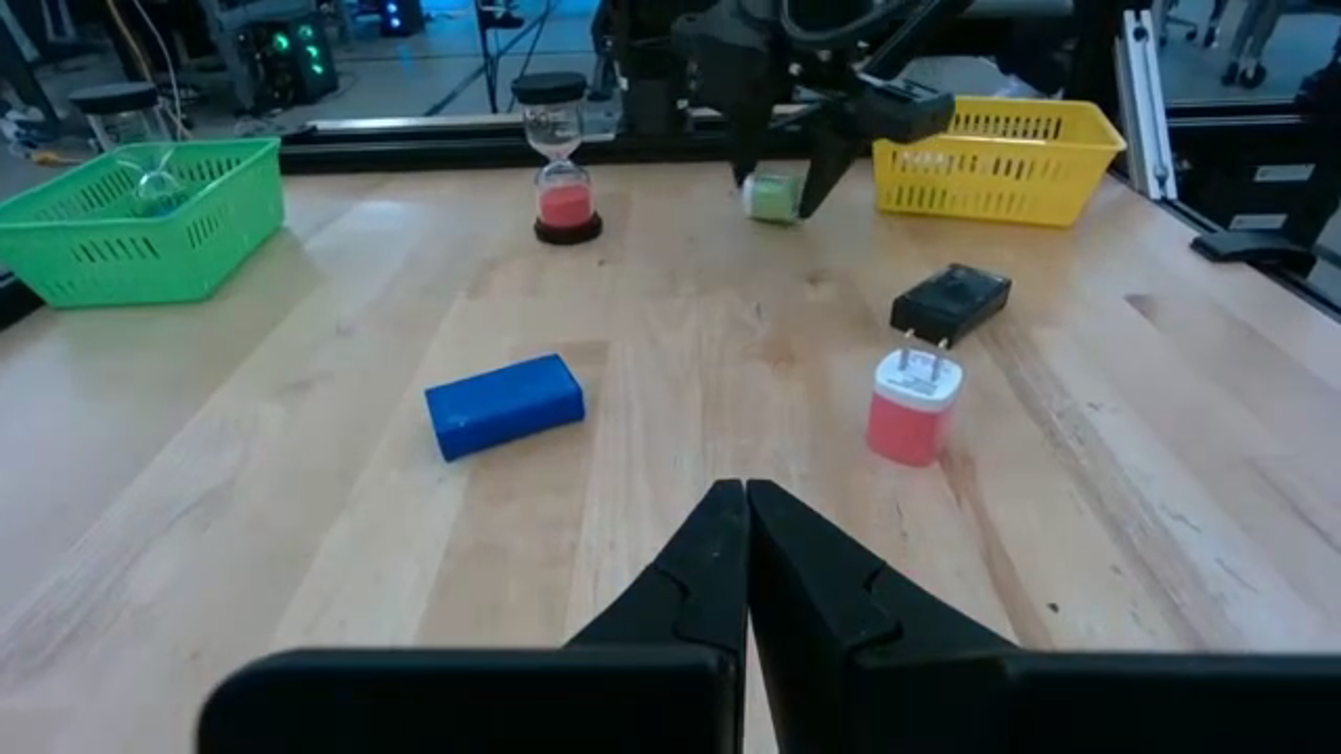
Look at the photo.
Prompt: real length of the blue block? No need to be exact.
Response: Around 6 centimeters, longest side.

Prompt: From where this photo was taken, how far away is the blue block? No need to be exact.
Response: Maybe 29 centimeters.

